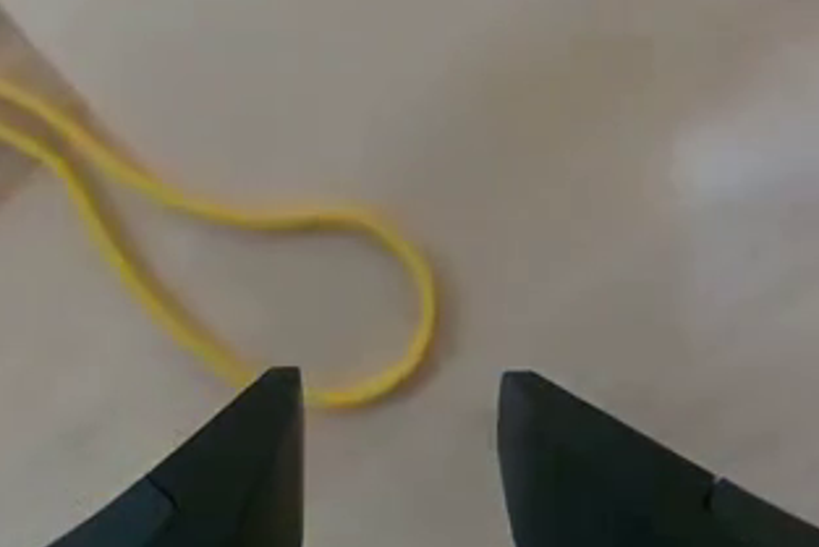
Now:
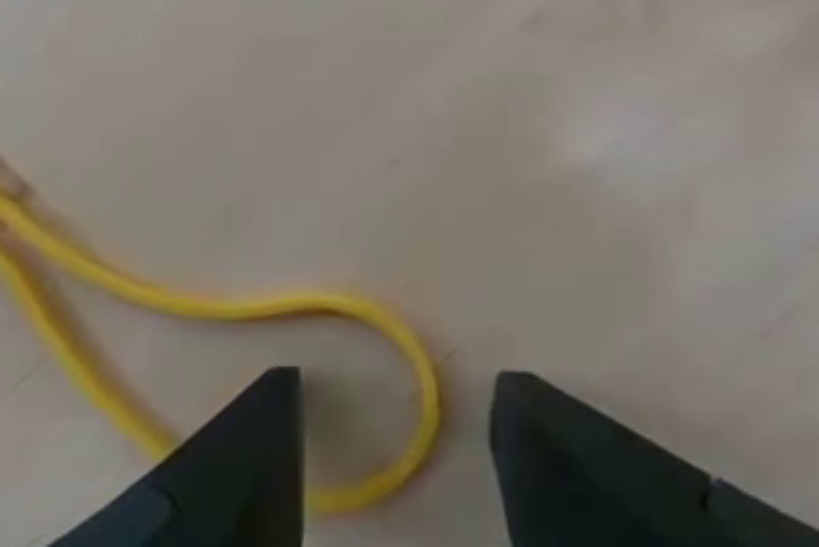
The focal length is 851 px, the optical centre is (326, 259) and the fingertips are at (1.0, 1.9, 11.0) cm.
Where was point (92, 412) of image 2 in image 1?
[137, 309]
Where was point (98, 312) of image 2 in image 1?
[142, 219]
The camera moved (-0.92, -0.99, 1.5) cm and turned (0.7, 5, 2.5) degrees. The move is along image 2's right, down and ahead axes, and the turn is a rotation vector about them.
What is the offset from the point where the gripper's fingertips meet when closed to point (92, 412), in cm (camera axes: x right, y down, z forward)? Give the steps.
Same point in image 1: (137, 309)
Lens distortion: small
With the camera's turn undone = (137, 309) rotated by (-0.7, -5, -2.5) degrees = (60, 331)
Shift in y = 331 - 412 = -81 px
Pixels from centre = 331 - 259 = 72 px
Depth = (focal length · move down - pixels from centre · move ahead) / shift = (851 · (-0.99) - 72 · 1.5) / (-81) = (-842.49 - 108) / (-81) = -950.49 / (-81) = 11.7 cm
Right of the camera = (x - centre x) · depth / focal length = (92 - 326) · 11.7 / 851 = -3.2 cm
Down from the camera = (y - centre y) · depth / focal length = (412 - 259) · 11.7 / 851 = 2.1 cm
From the fingertips = (right, down, depth) - fingertips = (-3.2, 2.1, 11.7) - (1.0, 1.9, 11.0) = (-4.2, 0.2, 0.7) cm
Between the fingers? maybe
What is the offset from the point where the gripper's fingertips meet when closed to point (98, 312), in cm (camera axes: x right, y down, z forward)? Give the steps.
Same point in image 1: (142, 219)
Lens distortion: small
With the camera's turn undone = (142, 219) rotated by (-0.7, -5, -2.5) degrees = (61, 239)
Shift in y = 239 - 312 = -73 px
Pixels from centre = 239 - 259 = -20 px
Depth = (focal length · move down - pixels from centre · move ahead) / shift = (851 · (-0.99) - (-20) · 1.5) / (-73) = (-842.49 - (-30)) / (-73) = -812.49 / (-73) = 11.1 cm
Right of the camera = (x - centre x) · depth / focal length = (98 - 326) · 11.1 / 851 = -3.0 cm
Down from the camera = (y - centre y) · depth / focal length = (312 - 259) · 11.1 / 851 = 0.7 cm
From the fingertips = (right, down, depth) - fingertips = (-3.0, 0.7, 11.1) - (1.0, 1.9, 11.0) = (-4.0, -1.2, 0.1) cm
Between the fingers? maybe
